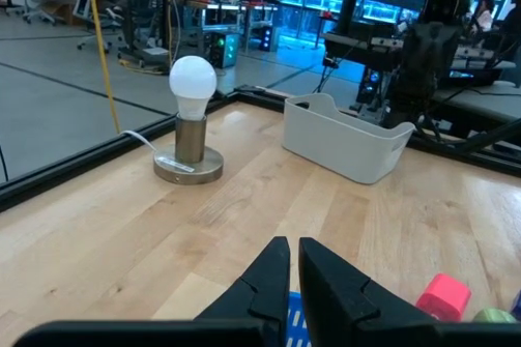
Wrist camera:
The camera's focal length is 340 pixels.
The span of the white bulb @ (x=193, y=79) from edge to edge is 2.2 in.
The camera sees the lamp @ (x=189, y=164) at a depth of 18.1 in.
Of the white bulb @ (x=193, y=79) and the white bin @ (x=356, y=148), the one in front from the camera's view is the white bulb.
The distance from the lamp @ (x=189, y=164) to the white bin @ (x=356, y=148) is 9.7 in.
